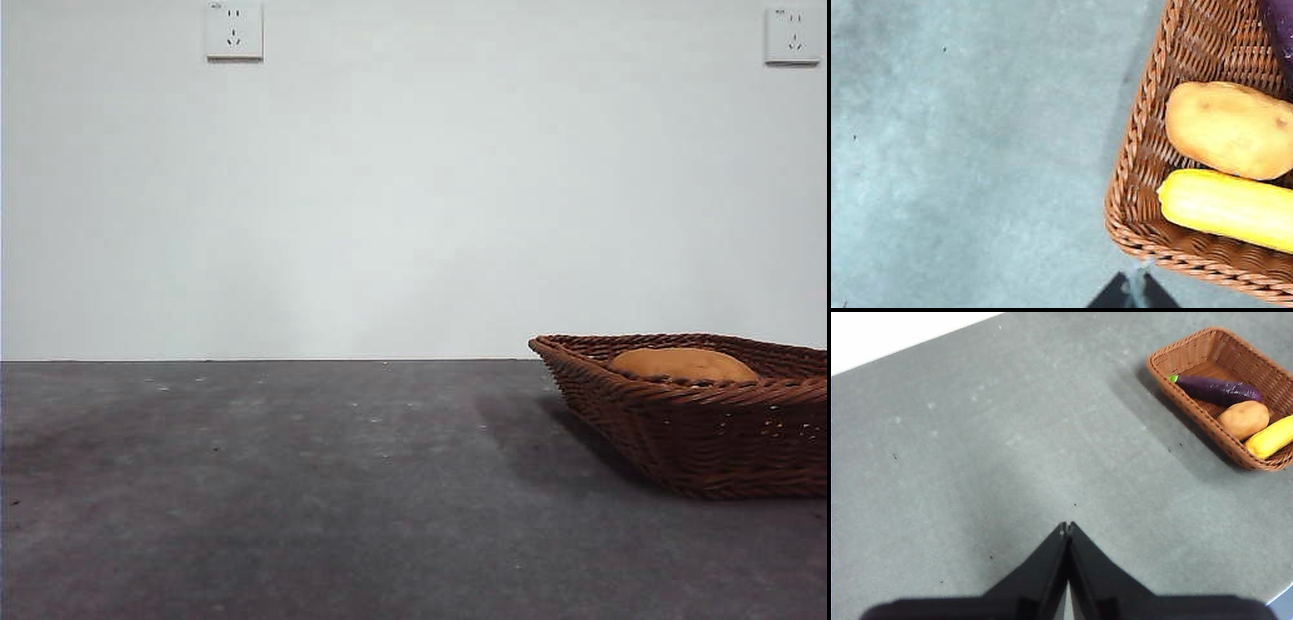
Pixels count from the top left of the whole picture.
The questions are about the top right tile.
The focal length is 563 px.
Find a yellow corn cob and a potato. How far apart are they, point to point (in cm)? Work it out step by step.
Yellow corn cob: at (1267, 215), depth ≈ 34.0 cm
Potato: at (1239, 129), depth ≈ 34.0 cm
Gap across the image ≈ 5.5 cm
Depth gap = 34.0 - 34.0 = 0.0 cm
Distance = √(gap across the image² + depth gap²) = √(5.5² + 0.0²) = 5.5 cm
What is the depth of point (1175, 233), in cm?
36.5
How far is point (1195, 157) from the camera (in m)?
0.360
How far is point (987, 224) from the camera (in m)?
0.464
